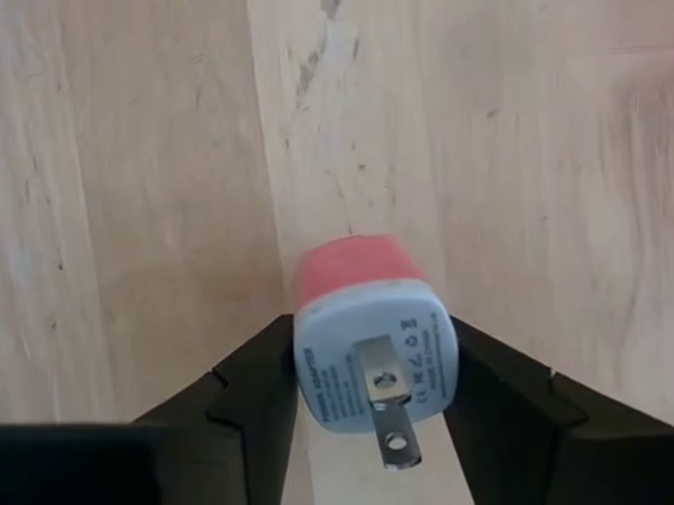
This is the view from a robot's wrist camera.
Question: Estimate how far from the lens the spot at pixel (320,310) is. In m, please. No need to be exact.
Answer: approximately 0.08m

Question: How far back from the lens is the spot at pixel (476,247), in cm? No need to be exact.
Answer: approximately 13cm

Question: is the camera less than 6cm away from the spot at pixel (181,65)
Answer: no

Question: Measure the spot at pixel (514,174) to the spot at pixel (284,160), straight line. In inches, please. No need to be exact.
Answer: approximately 3in

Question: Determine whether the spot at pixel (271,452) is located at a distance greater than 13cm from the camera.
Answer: no

